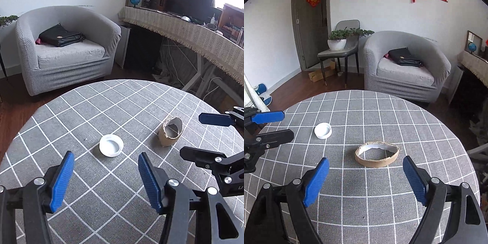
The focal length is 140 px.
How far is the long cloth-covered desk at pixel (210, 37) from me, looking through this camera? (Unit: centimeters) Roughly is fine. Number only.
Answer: 61
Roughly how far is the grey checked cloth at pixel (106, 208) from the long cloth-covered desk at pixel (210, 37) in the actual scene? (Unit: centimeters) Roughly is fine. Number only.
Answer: 94
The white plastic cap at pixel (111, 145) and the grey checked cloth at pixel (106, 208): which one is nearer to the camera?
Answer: grey checked cloth
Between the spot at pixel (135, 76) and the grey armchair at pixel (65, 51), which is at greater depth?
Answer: spot at pixel (135, 76)
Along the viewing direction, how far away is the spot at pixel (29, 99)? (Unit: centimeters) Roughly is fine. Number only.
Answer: 93
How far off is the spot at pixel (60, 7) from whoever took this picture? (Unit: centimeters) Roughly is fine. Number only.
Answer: 87
